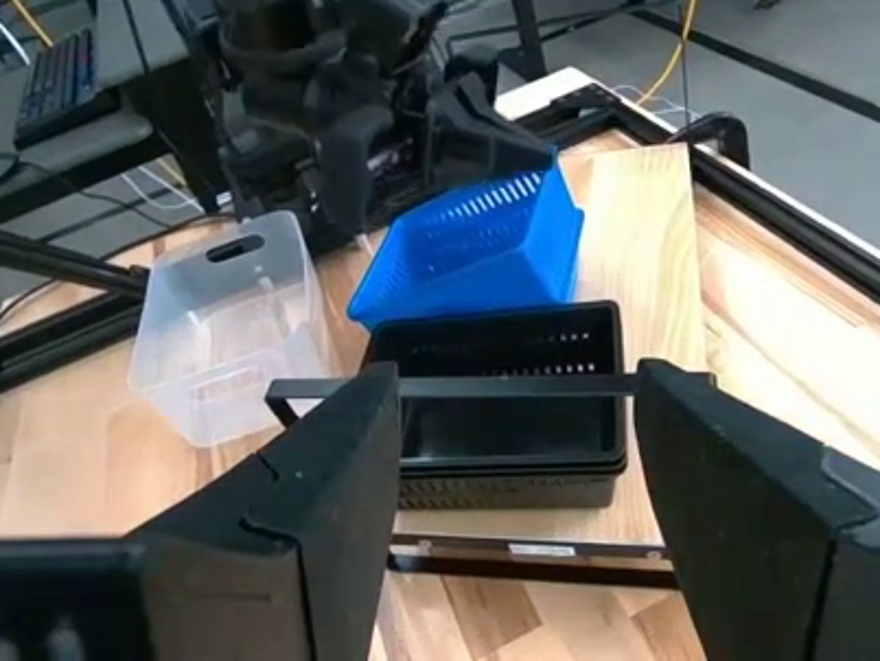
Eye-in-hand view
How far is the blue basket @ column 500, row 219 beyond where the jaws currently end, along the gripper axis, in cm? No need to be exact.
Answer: 38 cm
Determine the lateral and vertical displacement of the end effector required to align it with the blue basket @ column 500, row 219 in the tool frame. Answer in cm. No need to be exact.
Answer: right by 2 cm; down by 9 cm
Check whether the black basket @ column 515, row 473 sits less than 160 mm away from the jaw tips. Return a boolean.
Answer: false
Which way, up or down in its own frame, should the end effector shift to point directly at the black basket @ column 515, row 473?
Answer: down
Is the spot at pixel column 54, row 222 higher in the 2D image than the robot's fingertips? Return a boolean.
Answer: true
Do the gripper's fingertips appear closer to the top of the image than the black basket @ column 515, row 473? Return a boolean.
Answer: true
